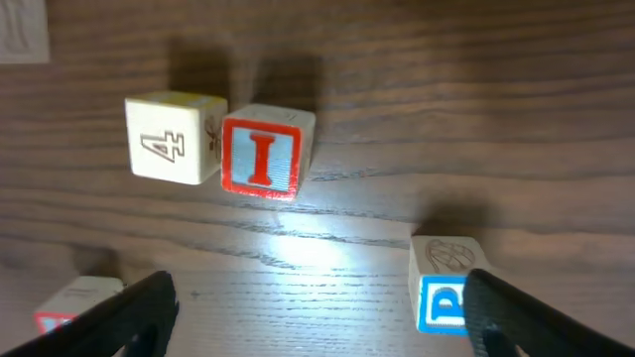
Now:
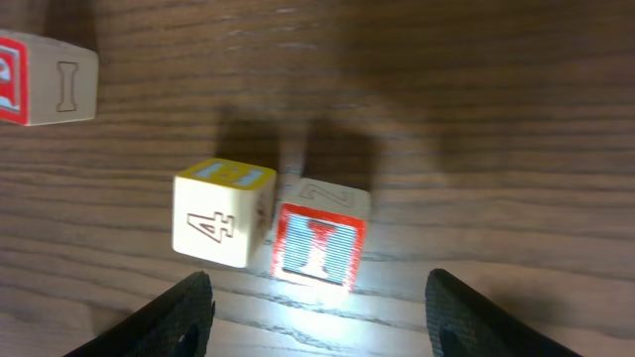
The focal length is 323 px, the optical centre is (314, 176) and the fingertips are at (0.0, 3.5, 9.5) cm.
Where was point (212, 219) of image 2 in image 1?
[164, 140]
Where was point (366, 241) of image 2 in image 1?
[316, 162]
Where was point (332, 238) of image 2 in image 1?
[273, 148]
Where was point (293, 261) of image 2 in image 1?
[240, 173]
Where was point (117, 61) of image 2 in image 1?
out of view
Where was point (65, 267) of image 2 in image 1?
[45, 212]
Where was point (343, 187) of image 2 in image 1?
[290, 110]
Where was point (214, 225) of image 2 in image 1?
[166, 145]
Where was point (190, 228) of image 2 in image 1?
[145, 150]
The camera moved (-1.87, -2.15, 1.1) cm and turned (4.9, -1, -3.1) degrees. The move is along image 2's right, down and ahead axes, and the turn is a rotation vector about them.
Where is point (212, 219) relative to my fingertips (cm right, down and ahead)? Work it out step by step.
Same point in image 1: (164, 140)
Lens distortion: small
Corrected for the turn = (164, 140) rotated by (-4.9, 1, 3.1) degrees = (173, 160)
Shift in y = 160 - 219 = -59 px
Pixels from centre = 160 - 176 = -16 px
Depth = (focal length * move down - pixels from centre * move ahead) / shift = (323 * (-2.15) - (-16) * 1.1) / (-59) = (-694.45 - (-17.6)) / (-59) = -676.85 / (-59) = 11.5 cm
Right of the camera = (x - centre x) * depth / focal length = (212 - 314) * 11.5 / 323 = -3.6 cm
Down from the camera = (y - centre y) * depth / focal length = (219 - 176) * 11.5 / 323 = 1.5 cm
Offset = (right, down, depth) - fingertips = (-3.6, 1.5, 11.5) - (0.0, 3.5, 9.5) = (-3.6, -2.0, 2.0) cm
If I closed now, would that point be between the fingertips? no
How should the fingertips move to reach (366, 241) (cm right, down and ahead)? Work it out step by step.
Same point in image 1: (316, 162)
Lens distortion: small
Corrected for the turn = (316, 162) rotated by (-4.9, 1, 3.1) degrees = (322, 190)
Shift in y = 190 - 241 = -51 px
Pixels from centre = 190 - 176 = 14 px
Depth = (focal length * move down - pixels from centre * move ahead) / shift = (323 * (-2.15) - 14 * 1.1) / (-51) = (-694.45 - 15.4) / (-51) = -709.85 / (-51) = 13.9 cm
Right of the camera = (x - centre x) * depth / focal length = (366 - 314) * 13.9 / 323 = 2.2 cm
Down from the camera = (y - centre y) * depth / focal length = (241 - 176) * 13.9 / 323 = 2.8 cm
Offset = (right, down, depth) - fingertips = (2.2, 2.8, 13.9) - (0.0, 3.5, 9.5) = (2.2, -0.7, 4.4) cm
If I closed now, would that point be between the fingertips? no
